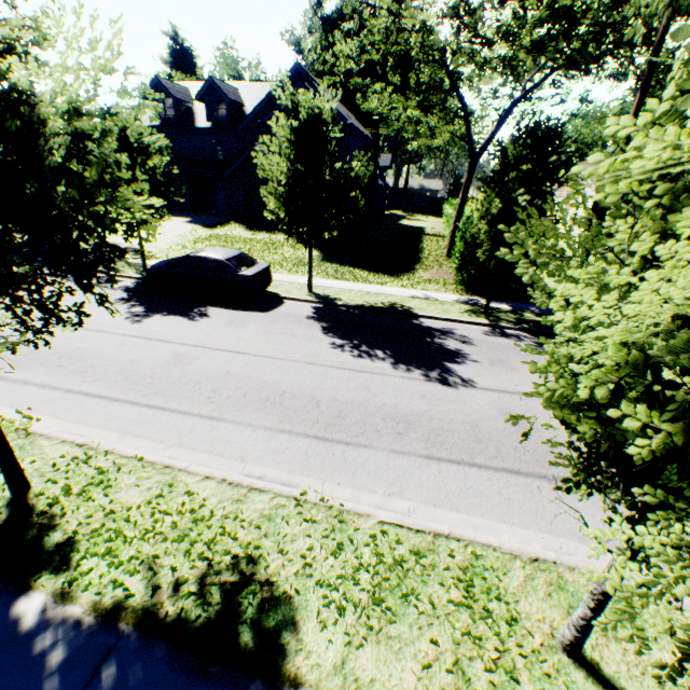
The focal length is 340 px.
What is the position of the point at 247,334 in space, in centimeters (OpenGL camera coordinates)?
(-293, 31, -1034)

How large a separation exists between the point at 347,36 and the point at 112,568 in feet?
238

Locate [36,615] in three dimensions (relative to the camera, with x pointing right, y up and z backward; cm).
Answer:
(-315, -275, -352)

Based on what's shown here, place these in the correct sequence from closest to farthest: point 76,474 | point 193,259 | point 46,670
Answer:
1. point 46,670
2. point 76,474
3. point 193,259

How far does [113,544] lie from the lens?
4.17 m

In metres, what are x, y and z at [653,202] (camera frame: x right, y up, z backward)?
(1.83, 0.85, -2.04)

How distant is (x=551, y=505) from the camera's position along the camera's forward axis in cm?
529

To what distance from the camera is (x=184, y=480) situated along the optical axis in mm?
5168

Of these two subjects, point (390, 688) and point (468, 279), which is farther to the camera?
point (468, 279)

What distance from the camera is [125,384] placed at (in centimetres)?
758

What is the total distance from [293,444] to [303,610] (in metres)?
2.74

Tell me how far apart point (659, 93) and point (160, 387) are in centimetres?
6456

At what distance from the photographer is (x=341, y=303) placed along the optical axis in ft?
43.5

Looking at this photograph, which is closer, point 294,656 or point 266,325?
point 294,656

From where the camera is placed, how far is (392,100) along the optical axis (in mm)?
15766

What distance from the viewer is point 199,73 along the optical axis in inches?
1917

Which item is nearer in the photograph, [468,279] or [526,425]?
[526,425]

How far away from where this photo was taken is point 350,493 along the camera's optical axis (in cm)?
528

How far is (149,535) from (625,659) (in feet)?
17.8

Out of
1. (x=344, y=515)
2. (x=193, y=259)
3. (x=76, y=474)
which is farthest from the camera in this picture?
(x=193, y=259)

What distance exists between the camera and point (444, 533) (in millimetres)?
4625

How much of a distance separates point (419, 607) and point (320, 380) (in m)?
5.08

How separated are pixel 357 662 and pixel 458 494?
274 centimetres
